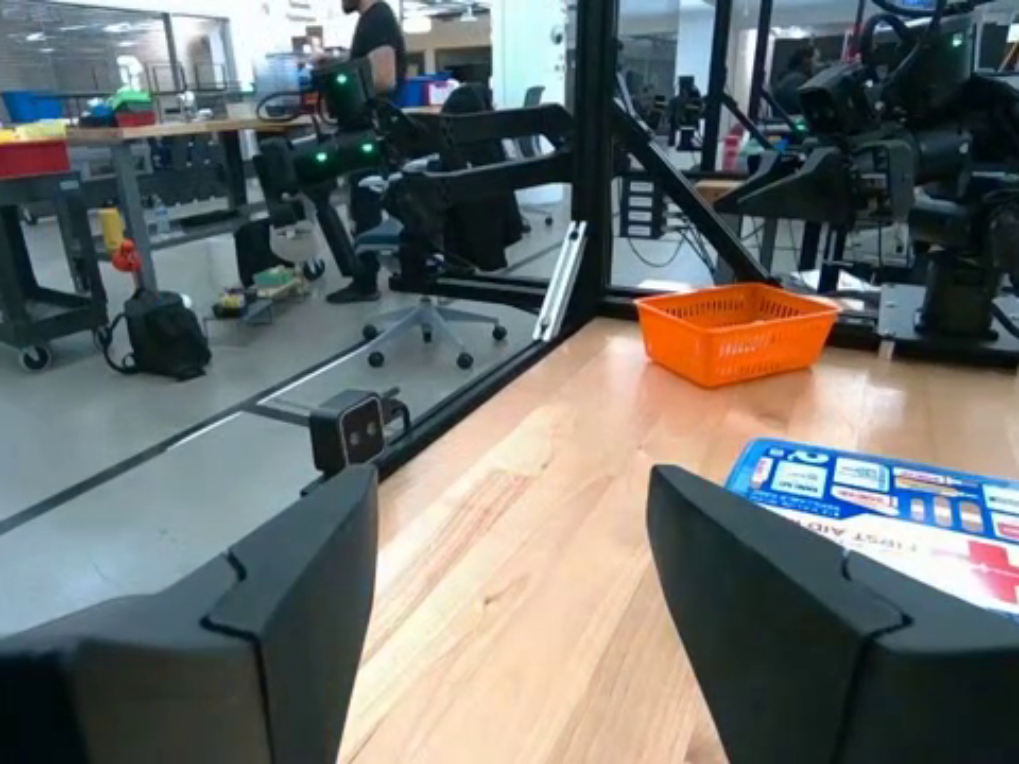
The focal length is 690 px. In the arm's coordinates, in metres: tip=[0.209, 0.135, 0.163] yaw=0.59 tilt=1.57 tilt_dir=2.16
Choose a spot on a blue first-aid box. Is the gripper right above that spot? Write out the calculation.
Blue first-aid box: pixel (977, 533)
Spot straight below the gripper: below the image
Error right in the image ≈ 0.230 m
Error up in the image ≈ 0.182 m
Image right, in the arm's axes = (cos(yaw), sin(yaw)) = (cos(0.59), sin(0.59)) = (0.831, 0.556)
Image up, in the arm's axes = (-sin(yaw), cos(yaw)) = (-0.556, 0.831)
Move = error right × image right + error up × image up = 0.230 × (0.831, 0.556) + 0.182 × (-0.556, 0.831) = (0.090, 0.279) m
Target = tip + move = (0.209, 0.135) + (0.090, 0.279) = (0.299, 0.414) m
Distance to move = √(0.090² + 0.279²) = 0.293 m
Lined up (within 0.02 m)? 0.293 ≥ 0.02, so no
